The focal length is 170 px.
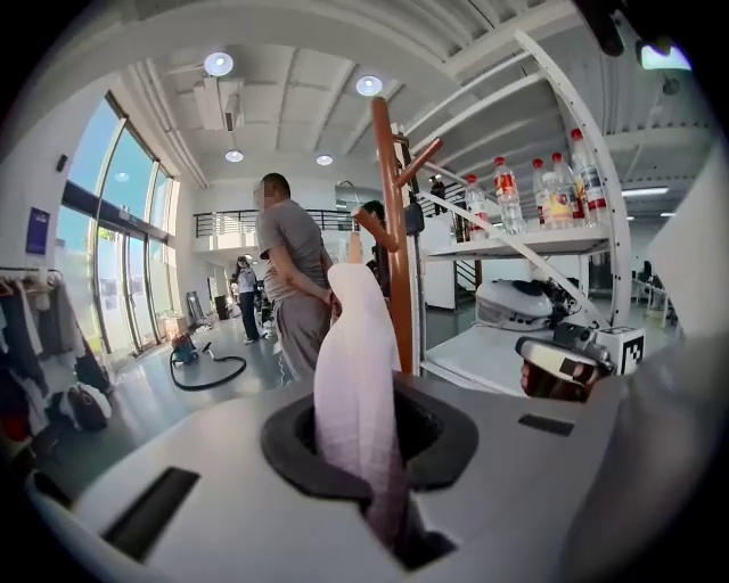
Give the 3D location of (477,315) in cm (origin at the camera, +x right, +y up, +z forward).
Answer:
(68.6, -15.9, 92.1)

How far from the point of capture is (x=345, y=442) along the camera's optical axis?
70 millimetres

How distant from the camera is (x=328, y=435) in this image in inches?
2.80

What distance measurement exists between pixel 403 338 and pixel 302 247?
2.453 feet

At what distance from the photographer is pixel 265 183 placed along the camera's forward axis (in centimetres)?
82.5

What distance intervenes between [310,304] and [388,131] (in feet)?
2.682

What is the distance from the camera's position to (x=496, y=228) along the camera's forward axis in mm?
342

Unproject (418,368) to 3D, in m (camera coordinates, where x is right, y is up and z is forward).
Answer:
(0.219, -0.317, 0.638)

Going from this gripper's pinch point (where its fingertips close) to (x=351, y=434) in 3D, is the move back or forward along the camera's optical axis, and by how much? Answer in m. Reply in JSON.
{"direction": "back", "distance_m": 0.039}

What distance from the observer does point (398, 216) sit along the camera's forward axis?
24.9 centimetres

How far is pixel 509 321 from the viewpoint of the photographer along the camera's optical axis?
0.750 metres

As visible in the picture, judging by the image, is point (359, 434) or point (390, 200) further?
point (390, 200)

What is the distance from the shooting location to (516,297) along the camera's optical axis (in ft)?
2.385

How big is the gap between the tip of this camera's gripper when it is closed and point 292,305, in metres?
0.846

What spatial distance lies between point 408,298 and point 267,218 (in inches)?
31.82

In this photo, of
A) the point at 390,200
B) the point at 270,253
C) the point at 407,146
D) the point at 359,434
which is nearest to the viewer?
the point at 359,434

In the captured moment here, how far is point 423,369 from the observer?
25.25 inches

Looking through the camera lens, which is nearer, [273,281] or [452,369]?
[452,369]

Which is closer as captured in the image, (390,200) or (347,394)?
(347,394)

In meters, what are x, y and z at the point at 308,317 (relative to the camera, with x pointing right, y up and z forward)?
(-0.299, -0.148, 0.891)

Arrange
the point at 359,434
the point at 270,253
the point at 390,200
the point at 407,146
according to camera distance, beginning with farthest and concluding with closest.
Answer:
the point at 270,253, the point at 407,146, the point at 390,200, the point at 359,434

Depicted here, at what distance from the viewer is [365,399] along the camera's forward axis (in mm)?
74

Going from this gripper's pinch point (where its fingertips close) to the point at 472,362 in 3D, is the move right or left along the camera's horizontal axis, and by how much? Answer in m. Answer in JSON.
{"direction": "right", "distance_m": 0.409}

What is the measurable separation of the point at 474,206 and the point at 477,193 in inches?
2.26

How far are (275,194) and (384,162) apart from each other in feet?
2.923

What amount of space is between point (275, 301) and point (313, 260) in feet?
1.015

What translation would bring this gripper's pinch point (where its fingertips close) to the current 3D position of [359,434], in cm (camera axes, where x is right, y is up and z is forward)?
(-1.0, -1.9, -3.9)
